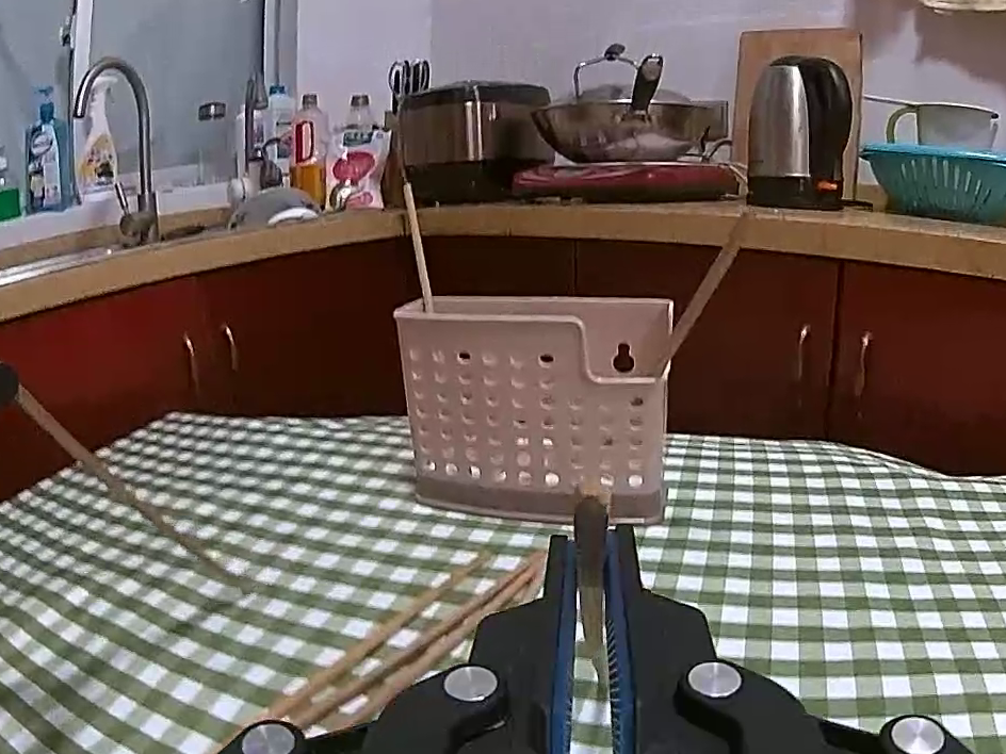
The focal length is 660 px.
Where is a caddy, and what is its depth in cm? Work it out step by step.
Pixel: (536, 408)
Endpoints: (407, 408), (667, 412)
Size in the image = sqrt((667 - 407)**2 + (412 - 408)**2) = 260 px
Actual size ~ 18.3 cm
Distance from the camera = focal length * actual size / size in the image = 660 * 18.3 / 260 = 46.5 cm
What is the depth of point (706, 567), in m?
0.397
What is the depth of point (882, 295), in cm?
65.4
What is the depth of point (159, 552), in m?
0.396
